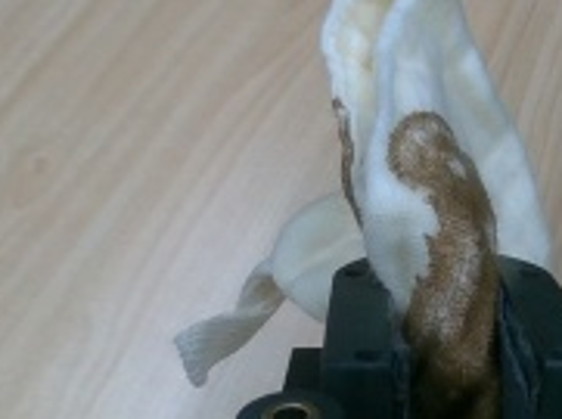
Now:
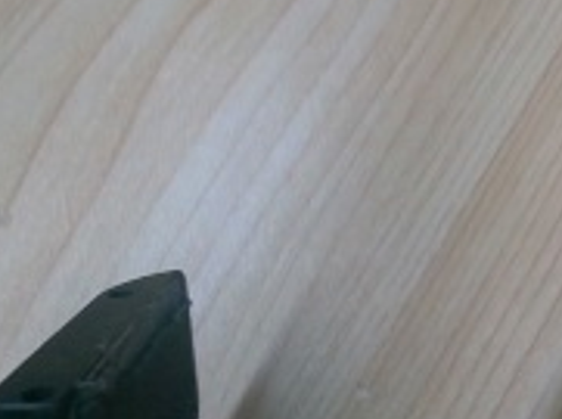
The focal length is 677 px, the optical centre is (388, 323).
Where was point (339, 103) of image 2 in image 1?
out of view
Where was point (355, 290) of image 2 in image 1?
out of view
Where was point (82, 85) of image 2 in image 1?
out of view
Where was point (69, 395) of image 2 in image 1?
on the gripper
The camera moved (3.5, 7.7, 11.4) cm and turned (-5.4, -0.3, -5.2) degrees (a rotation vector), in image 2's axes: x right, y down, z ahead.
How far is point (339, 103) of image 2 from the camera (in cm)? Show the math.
Same point in image 1: out of view, so can't triangulate
Depth by eye: about 13.4 cm
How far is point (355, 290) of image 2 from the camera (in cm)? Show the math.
Same point in image 1: out of view, so can't triangulate
Depth by eye: about 12.0 cm
